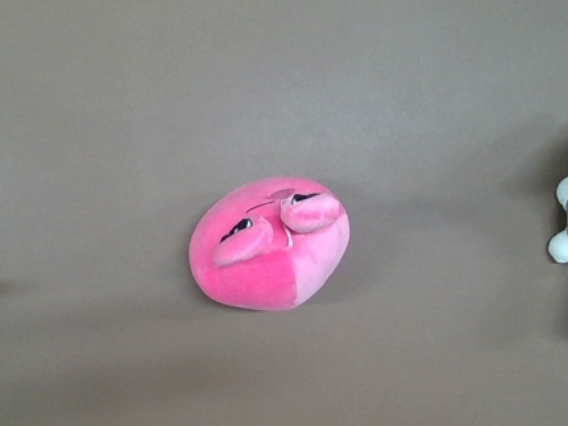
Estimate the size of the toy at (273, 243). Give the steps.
Physical size ≈ 17.8 cm
Opposite edges: (190, 243), (347, 243)
Apparent size = 347 - 190 = 157 px
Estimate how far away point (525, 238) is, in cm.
66.0
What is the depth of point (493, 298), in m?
0.674
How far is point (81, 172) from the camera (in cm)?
65.9
